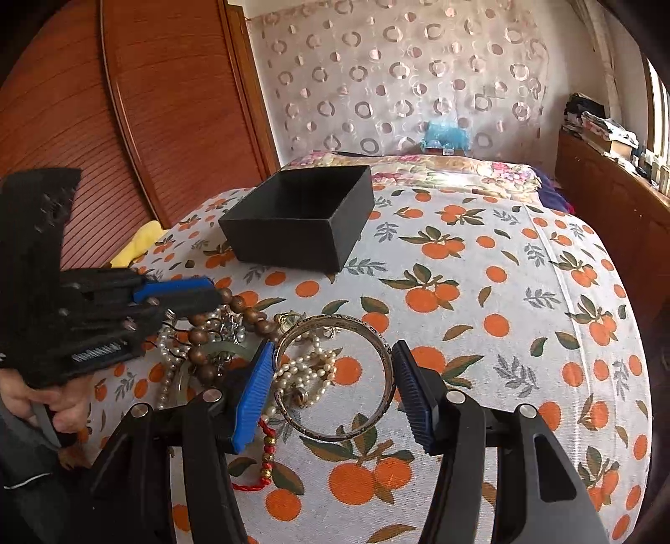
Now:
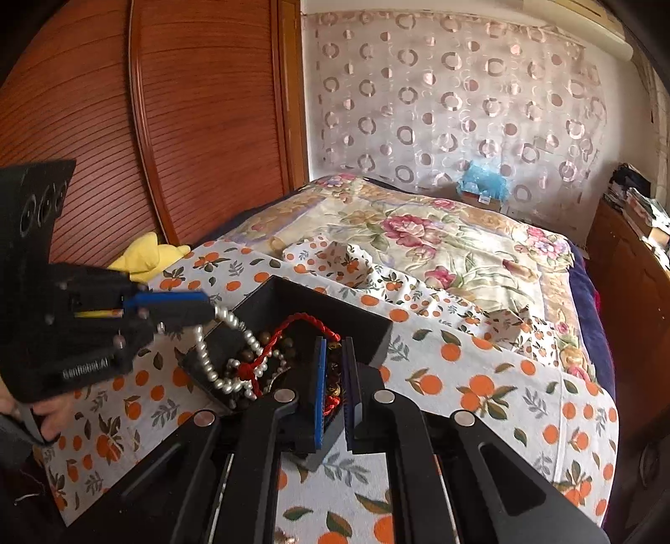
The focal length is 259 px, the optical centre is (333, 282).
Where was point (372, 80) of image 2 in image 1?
[323, 66]
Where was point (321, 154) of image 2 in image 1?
[288, 144]
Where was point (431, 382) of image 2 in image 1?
[413, 214]
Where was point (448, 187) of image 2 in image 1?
[413, 149]
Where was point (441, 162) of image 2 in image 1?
[401, 127]
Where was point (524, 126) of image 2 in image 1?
[471, 79]
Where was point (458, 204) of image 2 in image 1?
[423, 156]
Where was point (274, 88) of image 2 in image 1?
[236, 87]
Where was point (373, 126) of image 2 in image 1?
[332, 108]
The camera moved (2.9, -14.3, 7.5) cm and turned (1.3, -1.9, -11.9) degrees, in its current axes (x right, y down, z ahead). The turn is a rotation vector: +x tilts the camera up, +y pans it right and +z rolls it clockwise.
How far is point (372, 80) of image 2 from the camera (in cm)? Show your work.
Match in image 1: (323, 66)
Lens distortion: too large to triangulate
Estimated depth ≈ 146.6 cm
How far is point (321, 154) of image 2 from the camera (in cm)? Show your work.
Match in image 1: (288, 144)
Lens distortion: too large to triangulate
Estimated depth ≈ 206.7 cm
